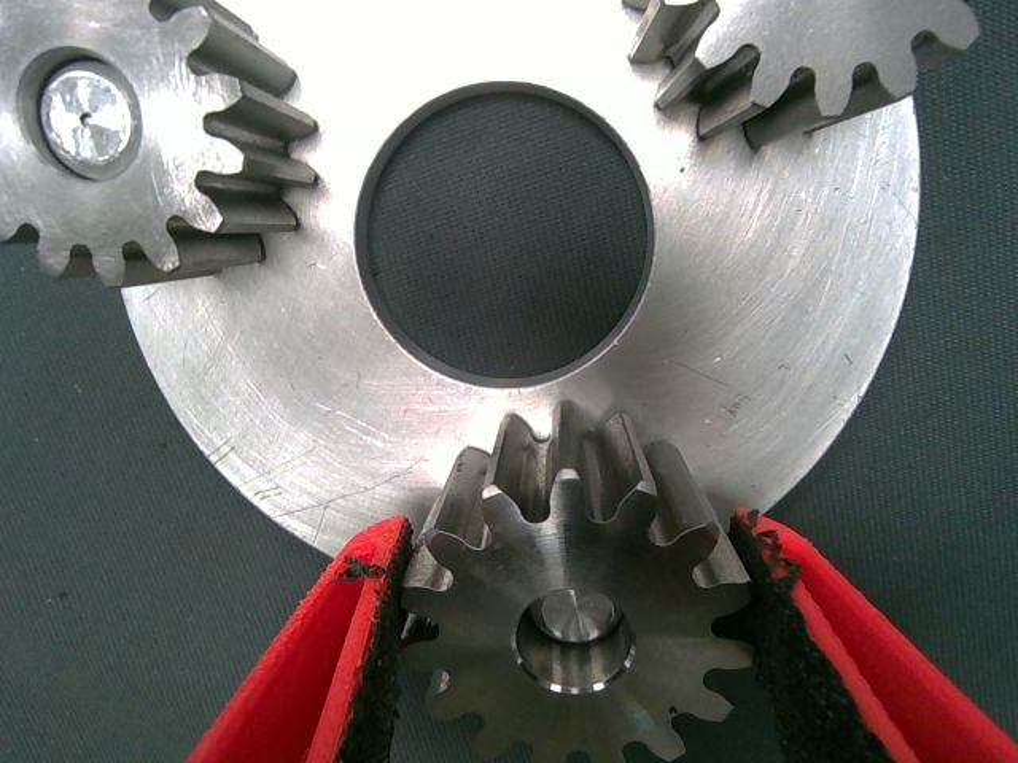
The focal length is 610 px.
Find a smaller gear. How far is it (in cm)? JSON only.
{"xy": [575, 573], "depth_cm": 7.8}
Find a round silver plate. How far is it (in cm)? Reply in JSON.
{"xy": [743, 358], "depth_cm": 10.8}
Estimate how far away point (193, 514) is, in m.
0.125
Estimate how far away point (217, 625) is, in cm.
13.1
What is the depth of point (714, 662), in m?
0.081
